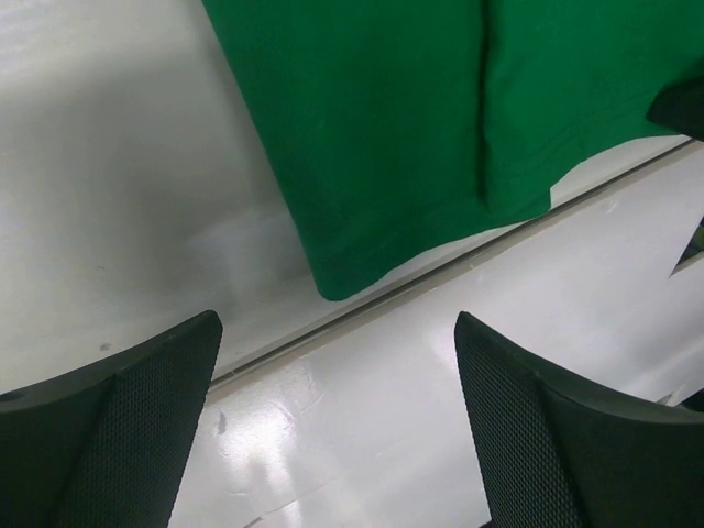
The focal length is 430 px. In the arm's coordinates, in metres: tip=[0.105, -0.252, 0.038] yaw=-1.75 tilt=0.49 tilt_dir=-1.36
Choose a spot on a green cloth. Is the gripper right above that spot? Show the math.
Green cloth: pixel (421, 123)
Spot straight below the gripper: (314, 284)
Error right in the image ≈ 0.041 m
Error up in the image ≈ 0.054 m
Image right, in the arm's axes = (cos(yaw), sin(yaw)) = (cos(-1.75), sin(-1.75)) = (-0.178, -0.984)
Image up, in the arm's axes = (-sin(yaw), cos(yaw)) = (0.984, -0.178)
Move = error right × image right + error up × image up = 0.041 × (-0.178, -0.984) + 0.054 × (0.984, -0.178) = (0.046, -0.050) m
Goal = tip + move = (0.105, -0.252) + (0.046, -0.050) = (0.151, -0.302) m
Distance to move = √(0.046² + (-0.050)²) = 0.068 m
Lined up (within 0.02 m)? 0.068 ≥ 0.02, so no
